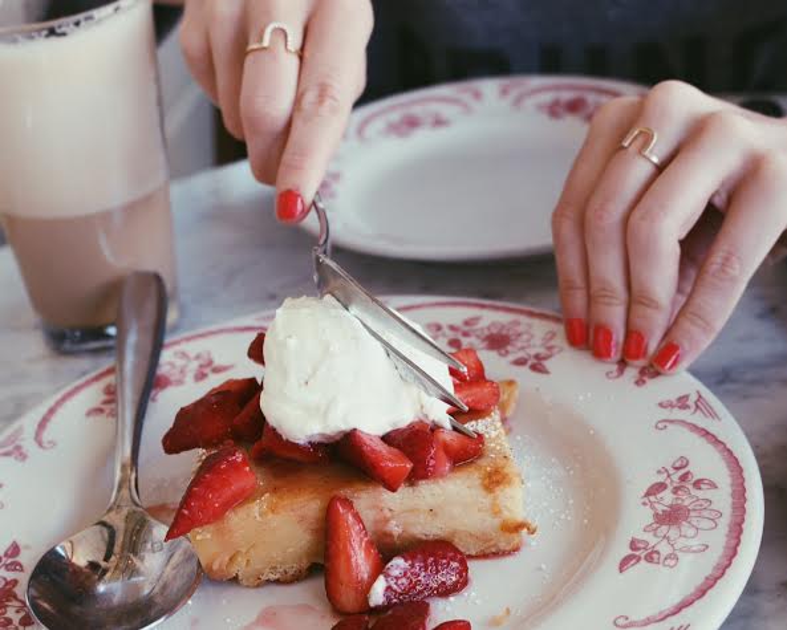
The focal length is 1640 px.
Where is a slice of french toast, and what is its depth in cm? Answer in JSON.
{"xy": [385, 513], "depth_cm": 56.9}
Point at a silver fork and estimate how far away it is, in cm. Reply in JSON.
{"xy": [381, 321], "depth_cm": 57.5}
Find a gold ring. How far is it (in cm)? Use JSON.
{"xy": [270, 33], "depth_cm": 63.2}
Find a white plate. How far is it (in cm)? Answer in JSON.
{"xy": [461, 166], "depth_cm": 82.2}
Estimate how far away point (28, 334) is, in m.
0.73
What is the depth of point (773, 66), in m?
0.87
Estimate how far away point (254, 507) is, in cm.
56.3
